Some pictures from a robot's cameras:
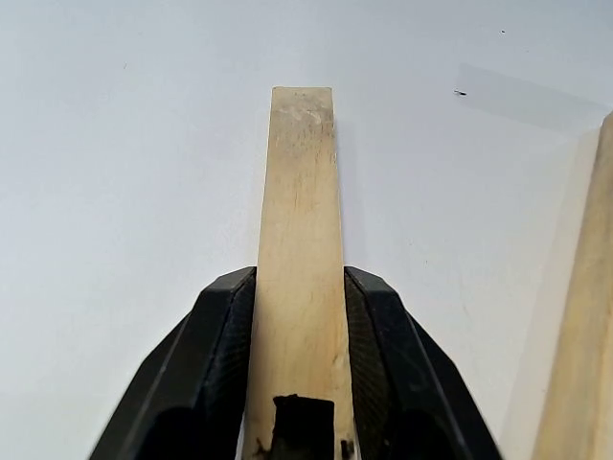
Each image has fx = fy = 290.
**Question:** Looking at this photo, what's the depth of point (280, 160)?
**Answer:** 113mm from the camera.

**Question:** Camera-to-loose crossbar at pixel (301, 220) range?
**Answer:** That's 102mm.

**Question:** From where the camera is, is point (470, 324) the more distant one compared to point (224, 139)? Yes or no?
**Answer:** no

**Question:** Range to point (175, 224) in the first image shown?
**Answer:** 117mm from the camera.

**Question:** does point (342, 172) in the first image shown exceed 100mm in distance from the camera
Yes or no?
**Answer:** yes

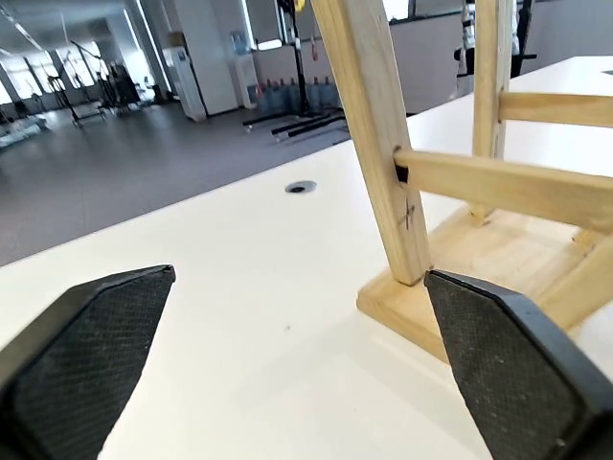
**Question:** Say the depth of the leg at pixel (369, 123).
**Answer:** Around 183mm.

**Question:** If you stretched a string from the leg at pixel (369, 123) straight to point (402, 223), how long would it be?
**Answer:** About 79mm, straight-line.

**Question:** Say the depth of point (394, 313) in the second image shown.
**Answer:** Somewhere near 232mm.

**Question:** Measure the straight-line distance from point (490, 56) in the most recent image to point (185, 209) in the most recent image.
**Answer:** Around 449mm, point to point.

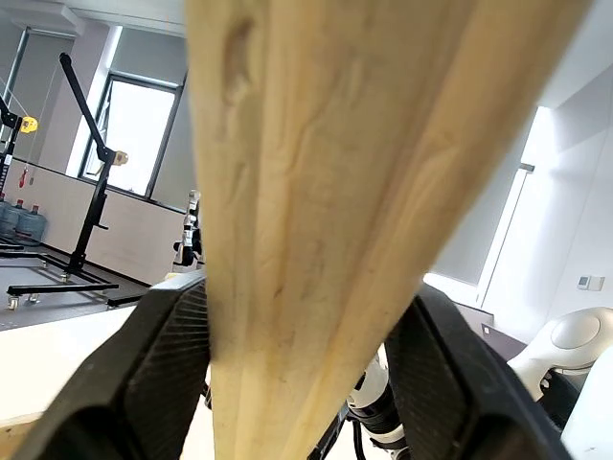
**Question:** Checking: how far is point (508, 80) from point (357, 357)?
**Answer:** roughly 64mm

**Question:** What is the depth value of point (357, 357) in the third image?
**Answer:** About 74mm.

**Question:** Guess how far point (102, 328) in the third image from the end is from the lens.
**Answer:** Approximately 97mm.

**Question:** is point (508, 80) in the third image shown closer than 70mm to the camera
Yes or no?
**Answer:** yes

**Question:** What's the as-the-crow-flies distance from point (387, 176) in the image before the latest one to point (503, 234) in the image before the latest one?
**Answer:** About 182mm apart.

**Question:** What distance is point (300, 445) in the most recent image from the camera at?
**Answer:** Roughly 102mm.

